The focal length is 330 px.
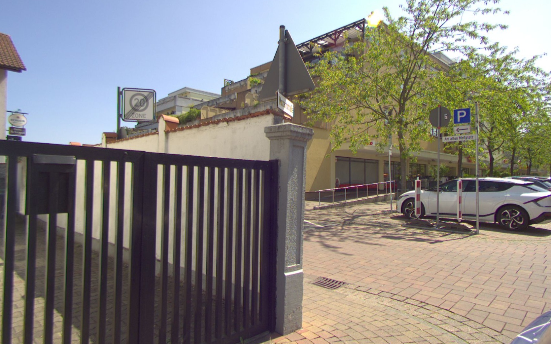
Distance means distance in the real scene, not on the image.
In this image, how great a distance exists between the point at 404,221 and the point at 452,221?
5.43 feet

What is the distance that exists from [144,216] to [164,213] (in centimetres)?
67

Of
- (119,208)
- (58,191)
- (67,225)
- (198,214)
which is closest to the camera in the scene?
(58,191)

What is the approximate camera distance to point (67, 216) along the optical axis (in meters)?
7.97

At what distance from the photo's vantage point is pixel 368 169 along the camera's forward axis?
2460cm

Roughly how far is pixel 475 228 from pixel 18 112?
21513mm

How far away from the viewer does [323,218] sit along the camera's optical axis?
39.7ft

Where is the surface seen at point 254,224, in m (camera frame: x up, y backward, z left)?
(-1.62, -10.77, 0.68)

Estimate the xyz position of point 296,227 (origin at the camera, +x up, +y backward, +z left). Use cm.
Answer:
(-158, -993, -60)

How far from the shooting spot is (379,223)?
10.9 m

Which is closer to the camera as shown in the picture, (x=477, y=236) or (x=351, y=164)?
(x=477, y=236)

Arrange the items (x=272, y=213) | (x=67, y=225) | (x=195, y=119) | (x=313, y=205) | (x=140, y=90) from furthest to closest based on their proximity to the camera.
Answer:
(x=195, y=119), (x=313, y=205), (x=272, y=213), (x=67, y=225), (x=140, y=90)

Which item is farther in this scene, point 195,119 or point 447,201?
point 195,119

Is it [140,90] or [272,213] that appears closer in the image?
[140,90]

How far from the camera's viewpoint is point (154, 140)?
5.03 metres

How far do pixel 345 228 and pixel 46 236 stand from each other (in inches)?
319

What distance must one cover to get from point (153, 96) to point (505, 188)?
1044cm

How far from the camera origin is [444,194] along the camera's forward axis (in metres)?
11.6

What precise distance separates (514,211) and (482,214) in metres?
0.82

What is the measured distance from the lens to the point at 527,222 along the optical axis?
1003 centimetres

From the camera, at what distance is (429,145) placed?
31962 mm

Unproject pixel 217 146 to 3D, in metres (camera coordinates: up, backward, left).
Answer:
(0.29, -4.04, 0.71)

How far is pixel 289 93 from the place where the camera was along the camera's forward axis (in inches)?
145
